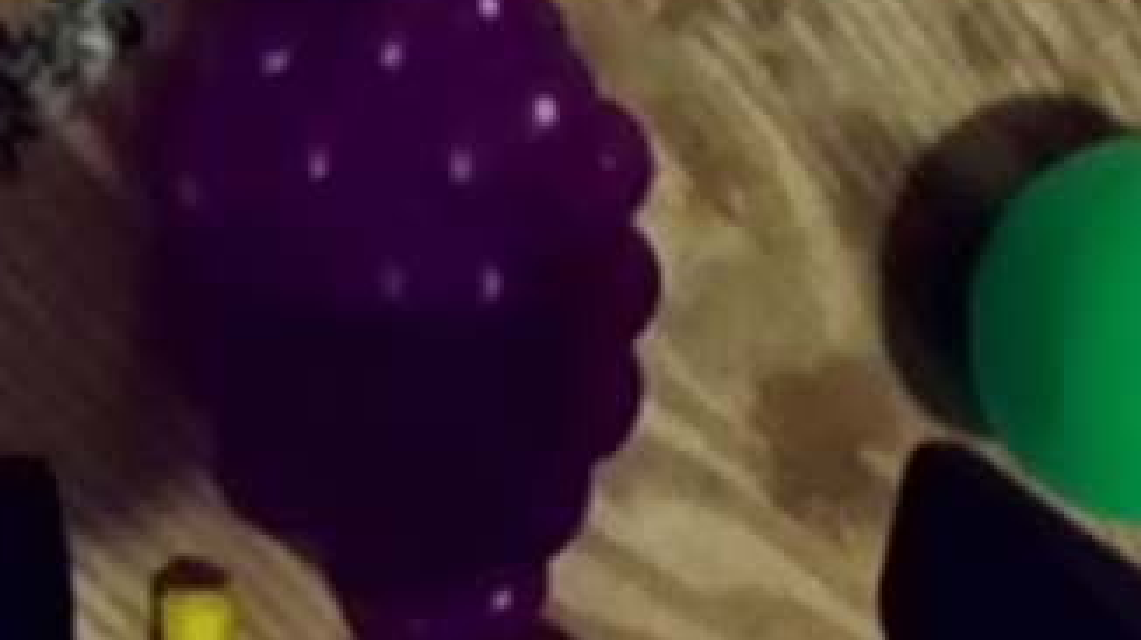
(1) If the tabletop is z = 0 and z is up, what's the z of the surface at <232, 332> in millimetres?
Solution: 46
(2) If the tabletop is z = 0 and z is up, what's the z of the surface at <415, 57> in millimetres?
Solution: 51
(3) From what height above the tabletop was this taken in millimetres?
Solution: 215
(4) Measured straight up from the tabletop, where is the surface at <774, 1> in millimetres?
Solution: 0
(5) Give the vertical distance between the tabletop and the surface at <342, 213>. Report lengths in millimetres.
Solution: 53
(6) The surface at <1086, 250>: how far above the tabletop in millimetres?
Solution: 42
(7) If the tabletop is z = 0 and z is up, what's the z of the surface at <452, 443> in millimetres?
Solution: 48
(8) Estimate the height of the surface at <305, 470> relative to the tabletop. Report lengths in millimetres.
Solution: 44
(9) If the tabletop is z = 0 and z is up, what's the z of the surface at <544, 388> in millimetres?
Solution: 47
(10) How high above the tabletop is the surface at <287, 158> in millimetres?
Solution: 52
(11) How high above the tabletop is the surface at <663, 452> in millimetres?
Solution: 0
